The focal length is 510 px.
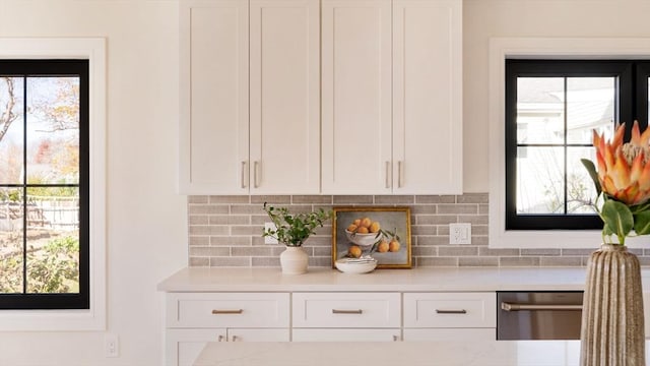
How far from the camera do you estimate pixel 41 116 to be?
295 centimetres

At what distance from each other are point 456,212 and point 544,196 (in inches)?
22.1

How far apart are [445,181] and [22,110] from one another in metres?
2.44

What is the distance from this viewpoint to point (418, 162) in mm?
2588

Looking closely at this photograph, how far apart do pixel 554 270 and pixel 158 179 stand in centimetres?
226

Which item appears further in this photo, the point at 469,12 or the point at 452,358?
the point at 469,12

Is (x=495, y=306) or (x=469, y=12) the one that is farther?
(x=469, y=12)

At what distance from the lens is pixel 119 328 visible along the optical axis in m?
2.90

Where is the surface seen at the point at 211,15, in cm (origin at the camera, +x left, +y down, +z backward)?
(58, -85, -258)

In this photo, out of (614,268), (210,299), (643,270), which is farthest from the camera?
(643,270)

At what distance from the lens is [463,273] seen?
8.79 feet

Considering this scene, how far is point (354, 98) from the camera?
2.58m

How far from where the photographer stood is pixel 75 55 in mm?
2875

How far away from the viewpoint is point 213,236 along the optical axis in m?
2.90

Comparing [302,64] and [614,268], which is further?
[302,64]

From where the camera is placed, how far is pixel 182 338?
238cm

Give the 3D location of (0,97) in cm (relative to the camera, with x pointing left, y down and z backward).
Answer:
(190, -50, -295)

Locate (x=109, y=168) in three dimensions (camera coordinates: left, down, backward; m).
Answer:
(1.23, -0.08, -2.89)

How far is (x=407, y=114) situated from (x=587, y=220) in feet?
4.34

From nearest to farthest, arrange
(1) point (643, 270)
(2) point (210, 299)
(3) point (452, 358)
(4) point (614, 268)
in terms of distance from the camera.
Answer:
1. (4) point (614, 268)
2. (3) point (452, 358)
3. (2) point (210, 299)
4. (1) point (643, 270)

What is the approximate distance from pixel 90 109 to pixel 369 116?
1.59 m

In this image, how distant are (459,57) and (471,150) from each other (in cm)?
58

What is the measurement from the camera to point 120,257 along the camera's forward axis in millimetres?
2898
